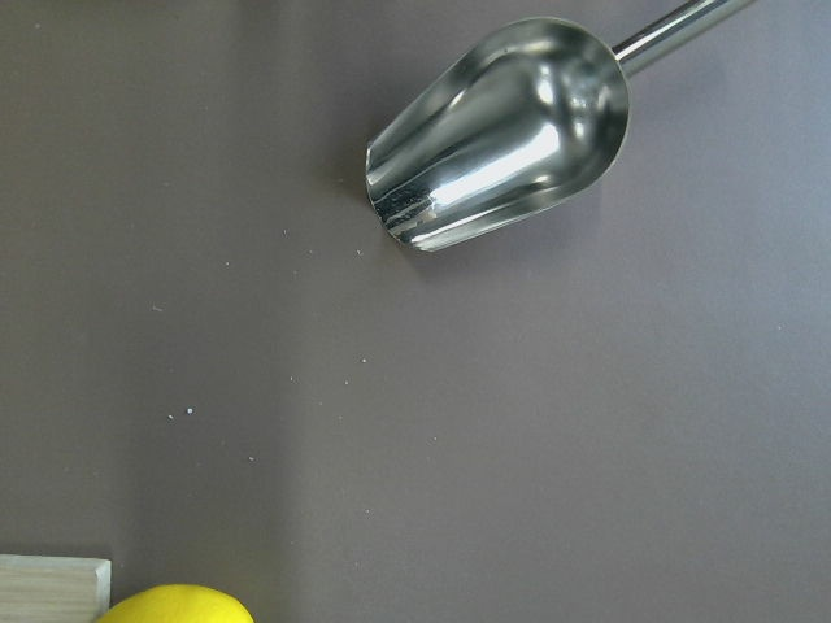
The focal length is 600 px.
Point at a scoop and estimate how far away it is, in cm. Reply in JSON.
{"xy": [501, 138], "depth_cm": 32.5}
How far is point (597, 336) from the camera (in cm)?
35.9
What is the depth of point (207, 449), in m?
0.343
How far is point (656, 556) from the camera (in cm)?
36.0
